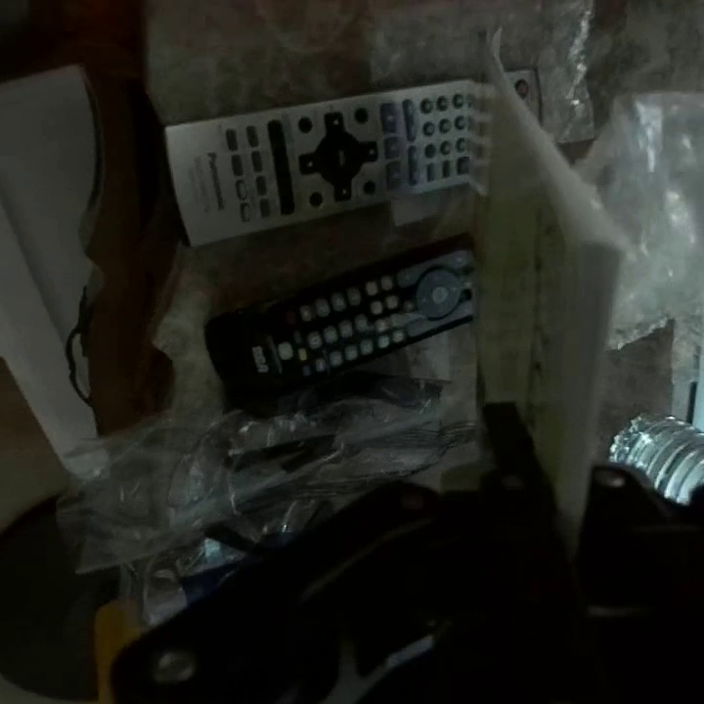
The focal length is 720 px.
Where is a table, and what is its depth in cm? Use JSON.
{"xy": [244, 58], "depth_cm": 30.7}
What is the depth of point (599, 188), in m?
0.391
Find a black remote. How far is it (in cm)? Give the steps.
Pixel: (352, 312)
Edge pixels: (332, 279), (361, 364)
Size in pixels = √((361 - 332)² + (364 - 279)²) = 90 px
Actual size ≈ 4.6 cm
Depth = focal length · actual size / size in pixels = 720 · 4.6 / 90 = 36.8 cm
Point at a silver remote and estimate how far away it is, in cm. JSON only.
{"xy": [332, 165], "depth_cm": 32.0}
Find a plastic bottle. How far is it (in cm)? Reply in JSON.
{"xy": [703, 459], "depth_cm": 47.1}
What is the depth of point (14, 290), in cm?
67.5
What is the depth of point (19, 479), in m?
0.886
